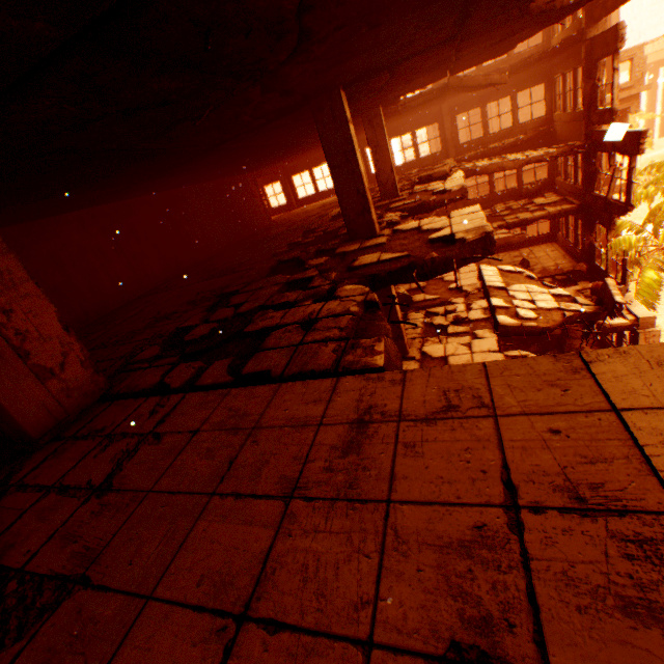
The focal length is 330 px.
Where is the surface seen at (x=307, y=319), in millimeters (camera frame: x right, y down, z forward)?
(-299, -159, 4070)

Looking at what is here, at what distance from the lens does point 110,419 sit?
342cm

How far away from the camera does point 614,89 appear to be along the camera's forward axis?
35.3ft

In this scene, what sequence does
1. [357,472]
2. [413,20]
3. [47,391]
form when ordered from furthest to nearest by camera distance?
[413,20]
[47,391]
[357,472]

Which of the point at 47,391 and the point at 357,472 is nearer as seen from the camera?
the point at 357,472

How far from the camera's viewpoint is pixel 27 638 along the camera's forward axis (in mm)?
1617

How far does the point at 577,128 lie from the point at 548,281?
20.6ft

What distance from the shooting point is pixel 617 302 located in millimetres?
7742

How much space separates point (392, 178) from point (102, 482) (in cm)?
1095

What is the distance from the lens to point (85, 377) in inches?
153

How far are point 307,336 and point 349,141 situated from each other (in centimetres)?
443

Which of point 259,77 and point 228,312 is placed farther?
point 228,312

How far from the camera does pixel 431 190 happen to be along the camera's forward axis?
10.1m

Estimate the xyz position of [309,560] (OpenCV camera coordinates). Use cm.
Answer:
(-10, 104, 151)

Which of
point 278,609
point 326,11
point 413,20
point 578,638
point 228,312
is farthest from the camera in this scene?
point 228,312

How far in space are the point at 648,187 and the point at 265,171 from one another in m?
25.4

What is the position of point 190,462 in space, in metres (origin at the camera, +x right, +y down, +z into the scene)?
(-1.03, 0.94, 2.41)

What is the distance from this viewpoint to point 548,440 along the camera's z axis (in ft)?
5.46

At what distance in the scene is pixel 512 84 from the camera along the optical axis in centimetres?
1639

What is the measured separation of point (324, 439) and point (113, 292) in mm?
9865

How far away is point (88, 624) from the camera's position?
1.58 meters

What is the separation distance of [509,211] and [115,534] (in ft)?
64.5

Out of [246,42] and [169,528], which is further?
[246,42]
